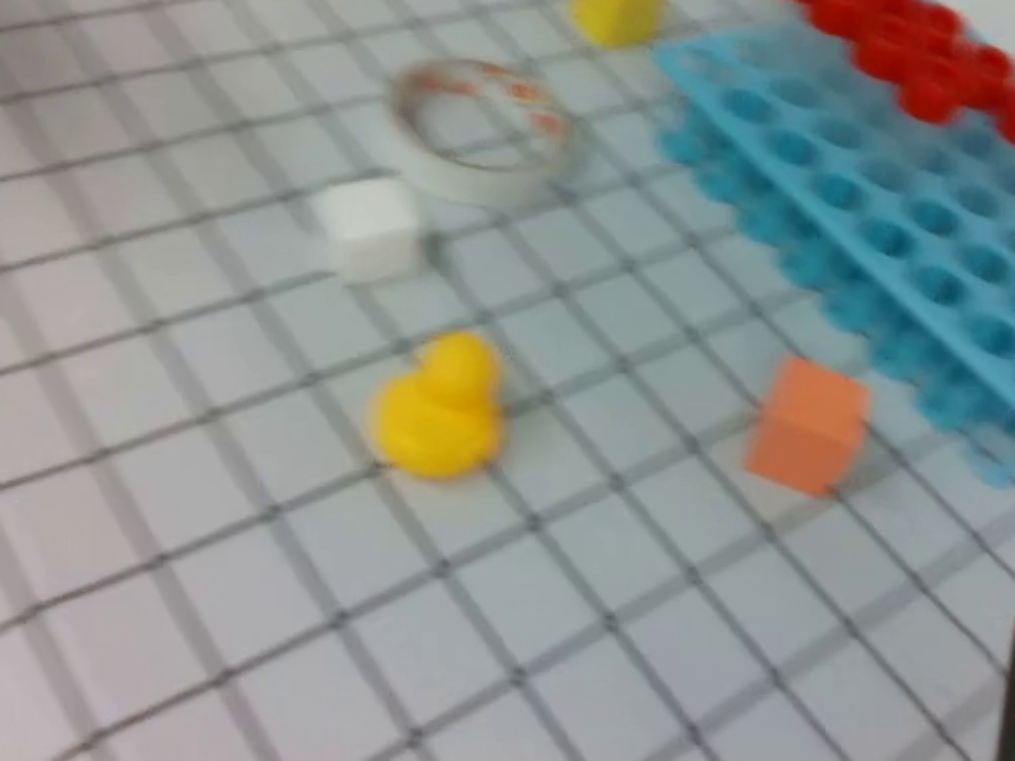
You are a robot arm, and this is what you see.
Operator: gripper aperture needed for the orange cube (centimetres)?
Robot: 3.9 centimeters
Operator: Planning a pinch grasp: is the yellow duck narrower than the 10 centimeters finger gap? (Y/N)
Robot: Y
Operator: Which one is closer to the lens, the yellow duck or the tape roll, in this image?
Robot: the yellow duck
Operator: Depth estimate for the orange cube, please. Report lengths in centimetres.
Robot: 46.9 centimeters
